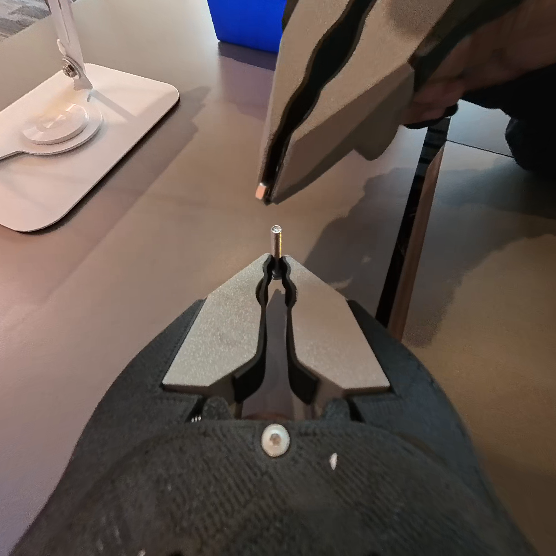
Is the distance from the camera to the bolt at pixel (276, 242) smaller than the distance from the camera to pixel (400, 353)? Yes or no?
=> No.
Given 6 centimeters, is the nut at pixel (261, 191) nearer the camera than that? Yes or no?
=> No.
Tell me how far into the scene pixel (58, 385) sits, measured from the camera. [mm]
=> I'd say 149 millimeters.
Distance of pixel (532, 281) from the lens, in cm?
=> I'd estimate 17.7 centimeters.
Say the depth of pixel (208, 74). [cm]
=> Depth: 29.3 centimeters.
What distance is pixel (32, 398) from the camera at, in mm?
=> That's 146 millimeters.
